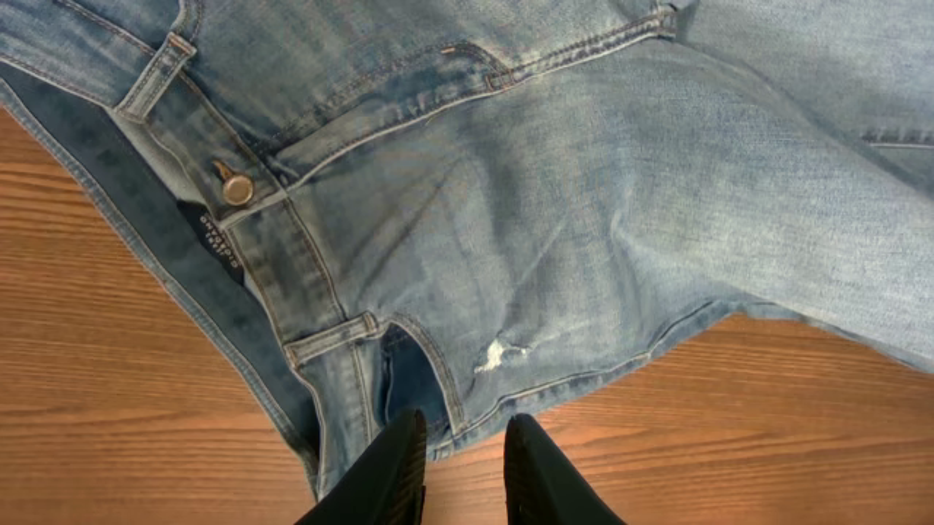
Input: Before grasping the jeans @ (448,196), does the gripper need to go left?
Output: yes
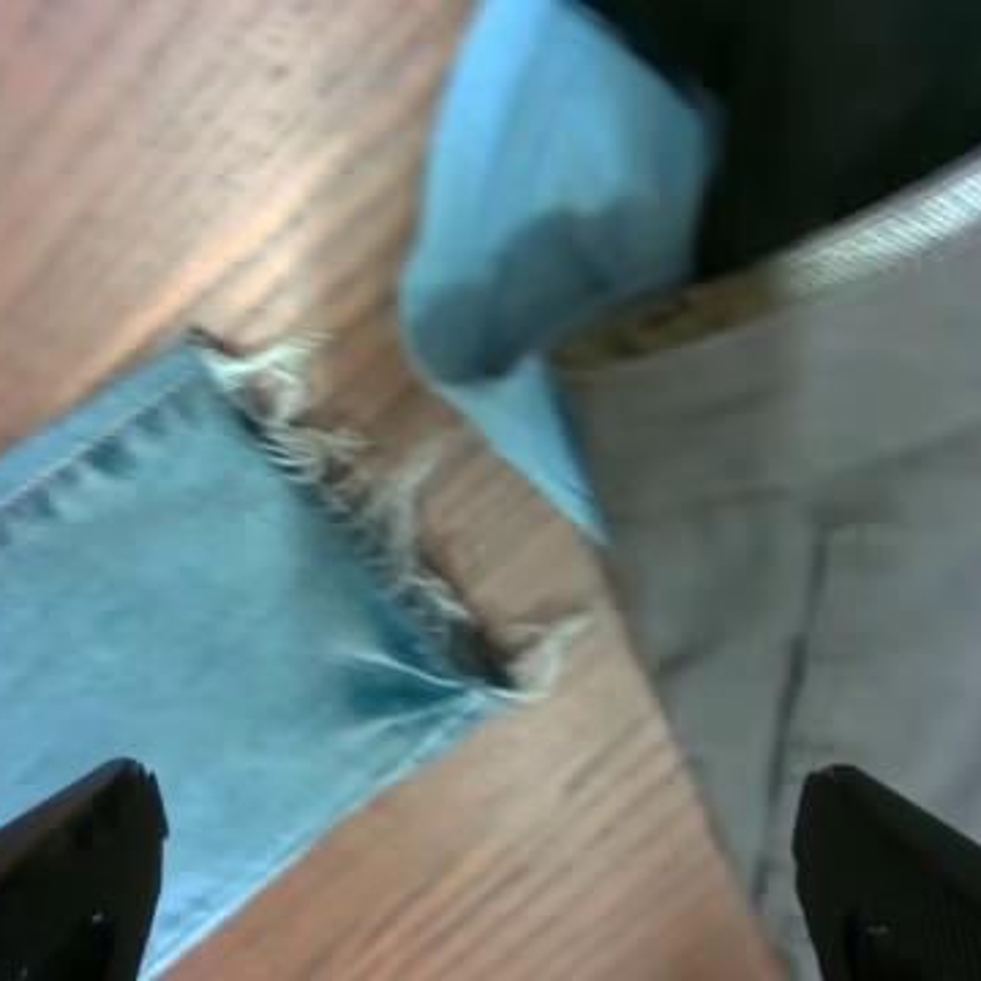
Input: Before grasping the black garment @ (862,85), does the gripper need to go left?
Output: no
